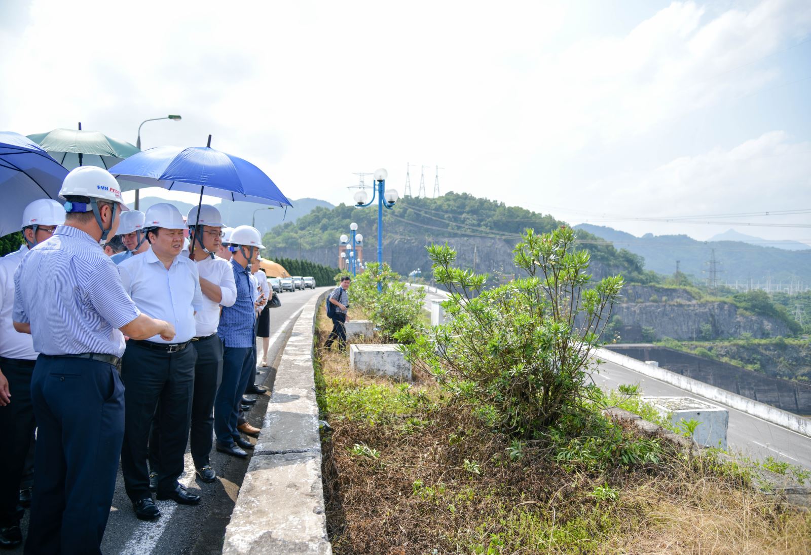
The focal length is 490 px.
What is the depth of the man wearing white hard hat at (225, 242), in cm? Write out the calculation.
Opposite edges: (231, 227), (222, 258)
Real span ≈ 33.0 cm
Span in the image = √((231 - 222)² + (258 - 227)²) = 32 px
Distance = focal length × real span / span in the image = 490 × 33.0 / 32 = 505.3 cm
